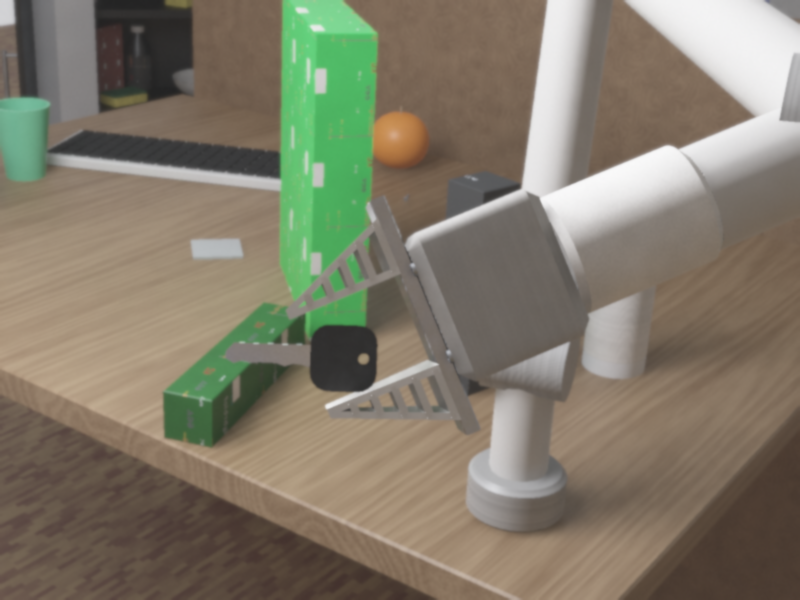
<question>Compute the depth of the point at (290, 37) in camera coordinates. Roughly is fine.</question>
<answer>47 in.</answer>
<question>Tell me which of the point at (385, 141) and the key @ (322, 357) sits nearer to the lens.</question>
<answer>The key @ (322, 357).</answer>
<question>How far do you reckon the keyboard @ (169, 159) is from the point at (192, 126)? Roughly is fine.</question>
<answer>9 in.</answer>
<question>Work out how far the keyboard @ (169, 159) is from the camera's viewpoint. Roughly is fine.</question>
<answer>63 in.</answer>
<question>How far into the scene is the cup @ (24, 137), counting from the camera? Roughly is fine.</question>
<answer>60 in.</answer>
<question>The point at (590, 333) further away than the tile @ (216, 249)? Answer yes or no.</question>
<answer>No.</answer>
